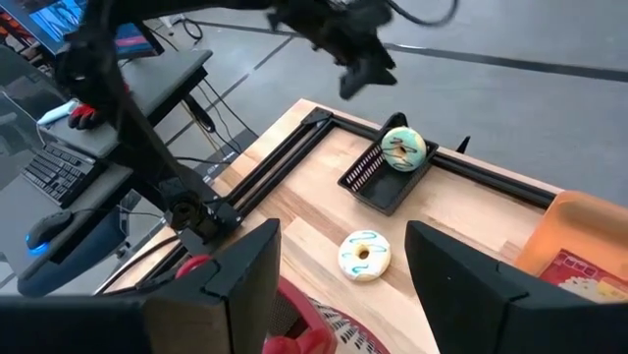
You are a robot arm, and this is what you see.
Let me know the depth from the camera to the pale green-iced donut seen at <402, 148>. 58.5 cm.
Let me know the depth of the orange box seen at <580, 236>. 41.2 cm.
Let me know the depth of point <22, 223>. 92.3 cm.
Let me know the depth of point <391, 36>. 251.7 cm.
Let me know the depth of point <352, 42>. 45.3 cm.
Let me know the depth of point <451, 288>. 7.7 cm.
